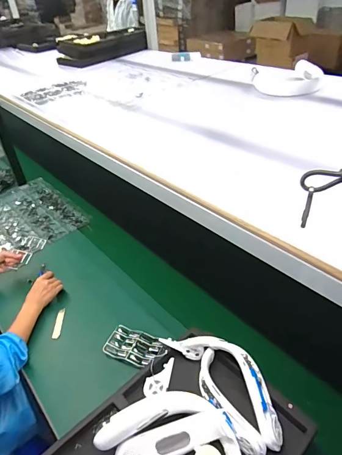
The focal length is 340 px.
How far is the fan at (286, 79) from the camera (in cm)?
111.5
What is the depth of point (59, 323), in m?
0.98
